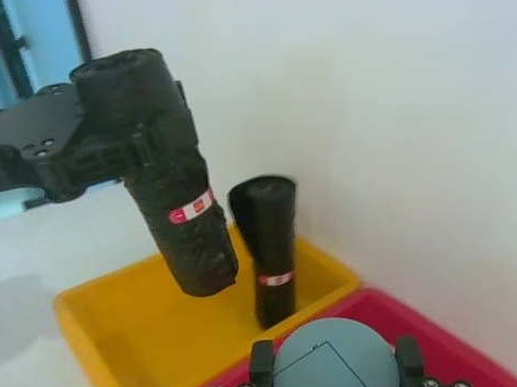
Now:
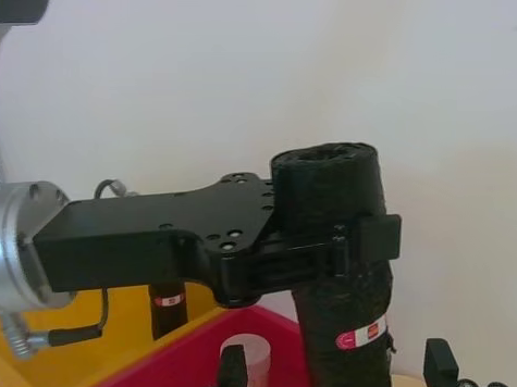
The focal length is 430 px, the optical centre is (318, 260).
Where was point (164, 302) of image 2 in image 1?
[270, 282]
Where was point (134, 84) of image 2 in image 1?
out of view
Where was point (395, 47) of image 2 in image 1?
out of view
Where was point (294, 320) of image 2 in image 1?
[432, 319]
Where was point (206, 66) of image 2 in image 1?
out of view
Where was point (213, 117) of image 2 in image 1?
[342, 41]
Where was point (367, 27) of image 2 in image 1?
out of view
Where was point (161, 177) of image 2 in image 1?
[271, 123]
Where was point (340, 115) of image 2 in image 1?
out of view
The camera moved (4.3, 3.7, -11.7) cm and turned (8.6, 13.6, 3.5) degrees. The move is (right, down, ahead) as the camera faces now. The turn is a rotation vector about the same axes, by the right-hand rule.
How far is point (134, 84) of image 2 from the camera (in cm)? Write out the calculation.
In image 1: out of view, so can't triangulate
Depth ≈ 52.1 cm
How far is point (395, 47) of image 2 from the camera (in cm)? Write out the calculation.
In image 1: out of view, so can't triangulate
Depth ≈ 32.9 cm
